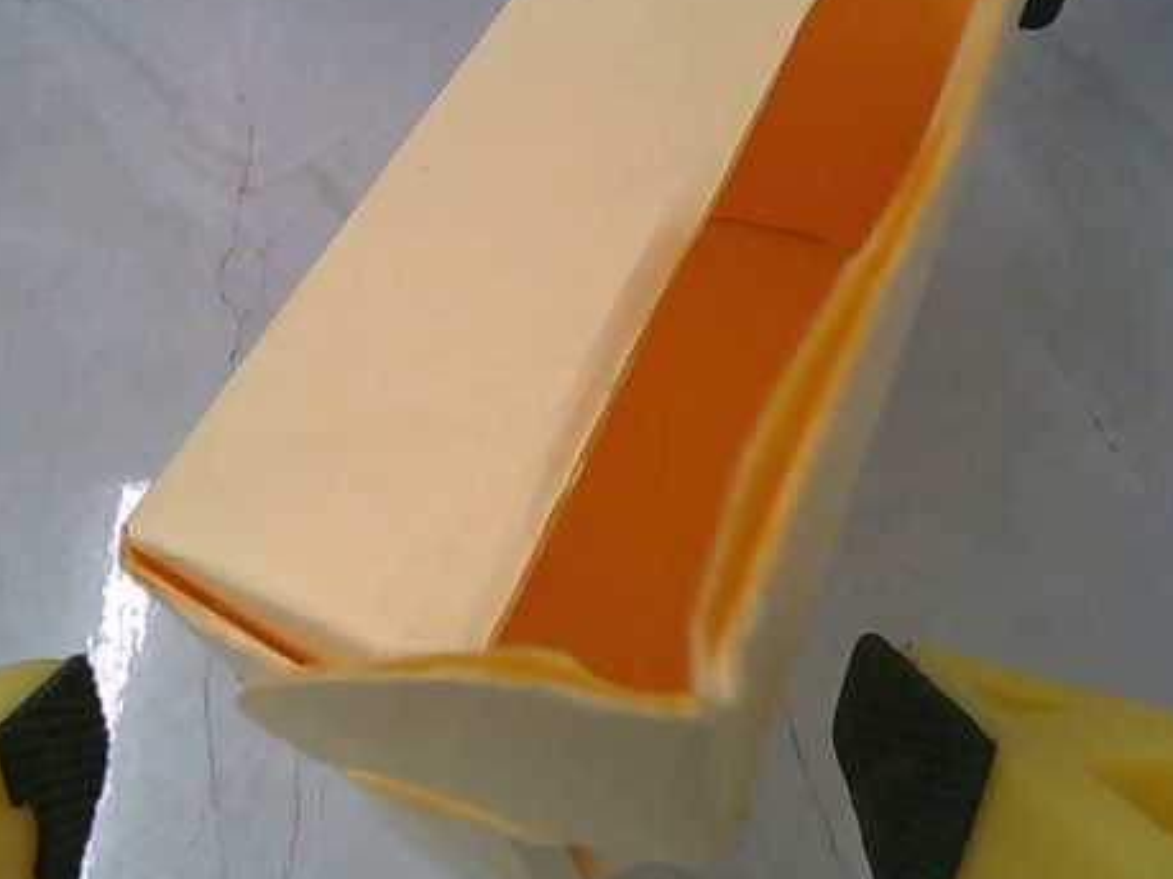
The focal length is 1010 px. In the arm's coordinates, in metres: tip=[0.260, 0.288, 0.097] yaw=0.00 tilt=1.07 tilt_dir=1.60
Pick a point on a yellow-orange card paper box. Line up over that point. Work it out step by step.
Yellow-orange card paper box: at (502, 514)
Where the gripper would land: (474, 711)
Gap right in the picture: about 0.004 m
Gap up in the picture: about 0.010 m
Picture right, in the arm's axes = (cos(yaw), sin(yaw)) = (cos(0.00), sin(0.00)) = (1.000, 0.000)
Picture up, in the arm's axes = (-sin(yaw), cos(yaw)) = (0.000, 1.000)
Move = gap right * picture right + gap up * picture up = 0.004 * (1.000, 0.000) + 0.010 * (0.000, 1.000) = (0.004, 0.010) m
New position = tip + move = (0.260, 0.288) + (0.004, 0.010) = (0.264, 0.298) m
Distance to move = sqrt(0.004^2 + 0.010^2) = 0.011 m
Lined up already (within 0.02 m)? 0.011 < 0.02, so yes
